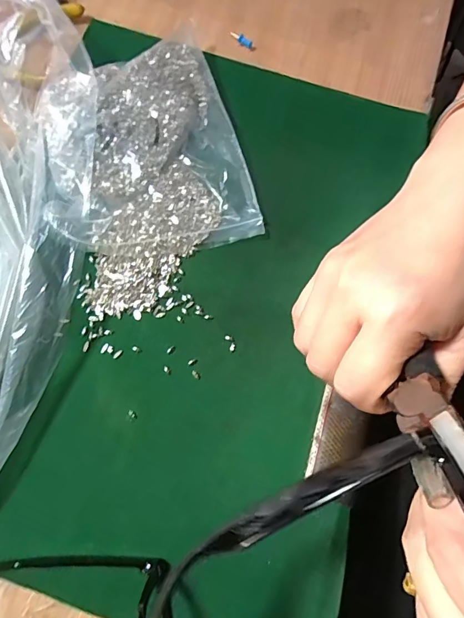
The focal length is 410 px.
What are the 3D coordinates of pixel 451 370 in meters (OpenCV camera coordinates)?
(0.093, 0.026, 0.174)

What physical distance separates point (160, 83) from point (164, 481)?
29.8 centimetres

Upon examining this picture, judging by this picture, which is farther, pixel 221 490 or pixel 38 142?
pixel 38 142

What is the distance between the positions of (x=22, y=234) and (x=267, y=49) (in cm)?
26.7

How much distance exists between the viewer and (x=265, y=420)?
0.280 m

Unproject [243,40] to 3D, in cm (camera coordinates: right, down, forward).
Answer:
(1.0, -23.8, 36.6)

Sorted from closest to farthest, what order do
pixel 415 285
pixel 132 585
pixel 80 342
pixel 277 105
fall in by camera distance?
pixel 415 285 → pixel 132 585 → pixel 80 342 → pixel 277 105

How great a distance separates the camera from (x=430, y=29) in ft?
1.244

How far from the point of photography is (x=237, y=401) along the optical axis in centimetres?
28.3

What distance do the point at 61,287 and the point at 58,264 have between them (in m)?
0.015

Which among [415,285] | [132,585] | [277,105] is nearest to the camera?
[415,285]

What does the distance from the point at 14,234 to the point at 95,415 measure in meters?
0.131

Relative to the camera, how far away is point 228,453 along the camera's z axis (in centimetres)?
27.4

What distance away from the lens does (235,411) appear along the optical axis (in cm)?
28.2

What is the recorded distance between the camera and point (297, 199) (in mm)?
325

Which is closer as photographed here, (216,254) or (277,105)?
(216,254)

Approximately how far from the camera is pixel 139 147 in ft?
1.030

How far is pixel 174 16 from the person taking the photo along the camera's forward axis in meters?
0.376

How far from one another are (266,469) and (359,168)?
0.789ft

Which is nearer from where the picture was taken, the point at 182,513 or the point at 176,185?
the point at 182,513

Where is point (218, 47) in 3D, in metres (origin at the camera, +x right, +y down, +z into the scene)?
(-0.012, -0.234, 0.370)

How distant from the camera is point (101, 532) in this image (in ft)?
0.838

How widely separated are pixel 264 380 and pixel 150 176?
0.174m
